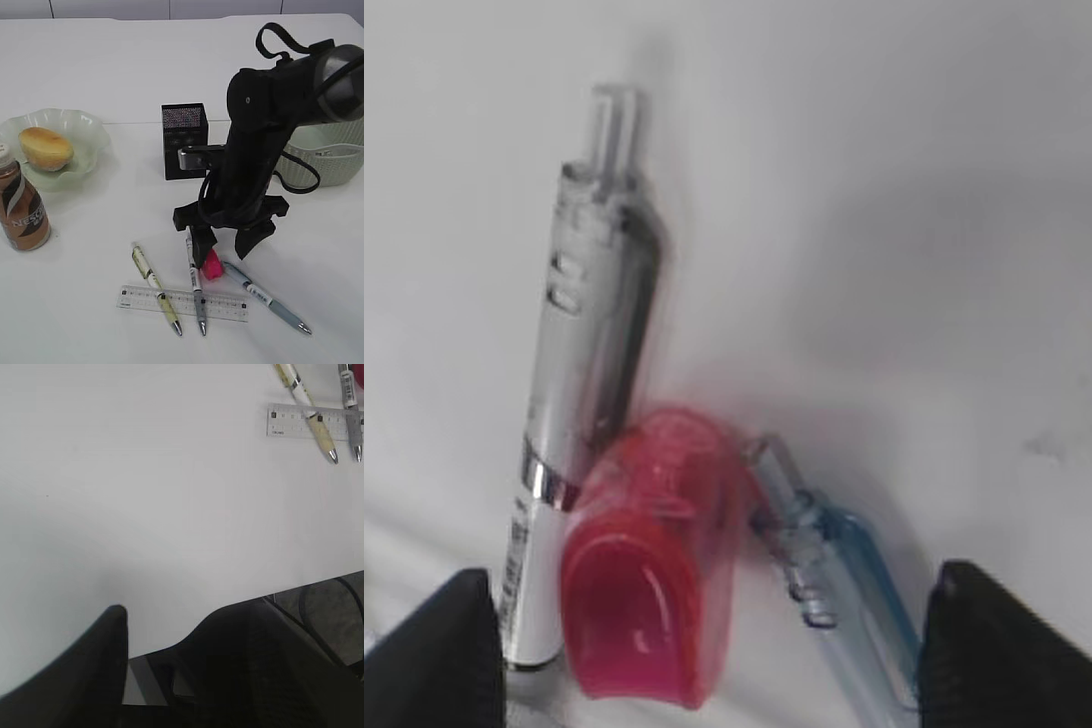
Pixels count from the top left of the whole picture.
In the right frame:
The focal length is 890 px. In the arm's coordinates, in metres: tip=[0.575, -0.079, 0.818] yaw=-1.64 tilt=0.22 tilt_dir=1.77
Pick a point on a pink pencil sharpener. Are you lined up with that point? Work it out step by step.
Pink pencil sharpener: pixel (647, 581)
Where the gripper would land: (705, 591)
Offset right in the image ≈ -0.006 m
Offset up in the image ≈ 0.007 m
Image right, in the arm's axes = (cos(yaw), sin(yaw)) = (cos(-1.64), sin(-1.64)) = (-0.069, -0.998)
Image up, in the arm's axes = (-sin(yaw), cos(yaw)) = (0.998, -0.069)
Move = offset right × image right + offset up × image up = -0.006 × (-0.069, -0.998) + 0.007 × (0.998, -0.069) = (0.007, 0.006) m
Goal = tip + move = (0.575, -0.079) + (0.007, 0.006) = (0.582, -0.073) m
Length of the move = √(0.007² + 0.006²) = 0.009 m
Lined up (within 0.02 m)? 0.009 < 0.02, so yes
